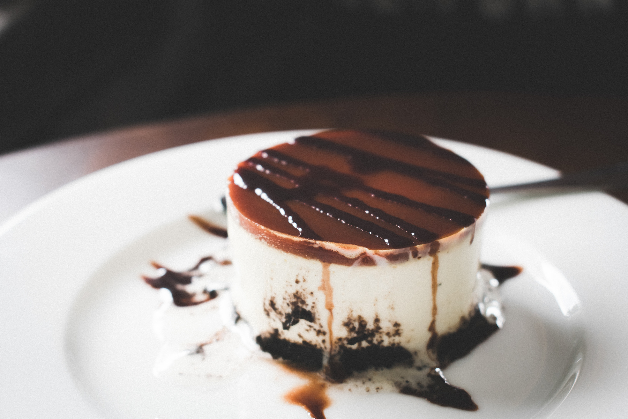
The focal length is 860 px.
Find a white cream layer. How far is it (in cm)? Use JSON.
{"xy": [355, 292], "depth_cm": 24.2}
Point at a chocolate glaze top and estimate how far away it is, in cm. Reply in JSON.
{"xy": [359, 190], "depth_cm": 25.9}
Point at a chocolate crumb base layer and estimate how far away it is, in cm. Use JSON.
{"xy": [376, 352], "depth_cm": 25.0}
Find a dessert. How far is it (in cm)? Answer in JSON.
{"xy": [358, 250], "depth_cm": 23.5}
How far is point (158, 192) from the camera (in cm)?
31.8
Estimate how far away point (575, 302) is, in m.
0.261
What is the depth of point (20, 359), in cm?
23.5
